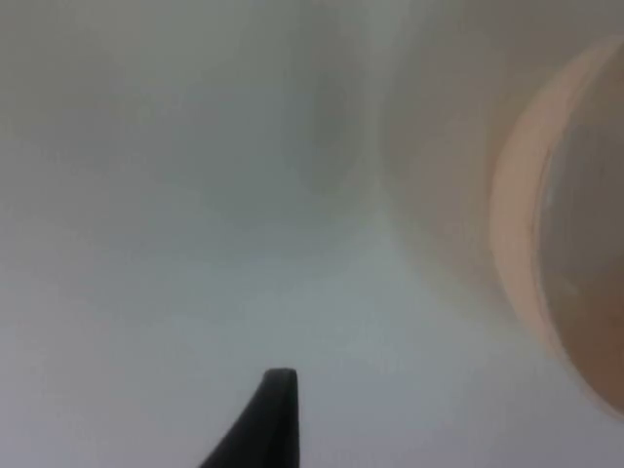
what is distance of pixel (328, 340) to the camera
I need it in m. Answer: 0.237 metres.
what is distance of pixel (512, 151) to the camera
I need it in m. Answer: 0.240 metres.
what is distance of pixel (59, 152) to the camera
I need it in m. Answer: 0.201 metres.
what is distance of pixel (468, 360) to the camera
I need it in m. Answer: 0.256 metres.
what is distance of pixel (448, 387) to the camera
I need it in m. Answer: 0.256 metres.
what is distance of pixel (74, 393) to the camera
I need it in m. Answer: 0.213 metres.
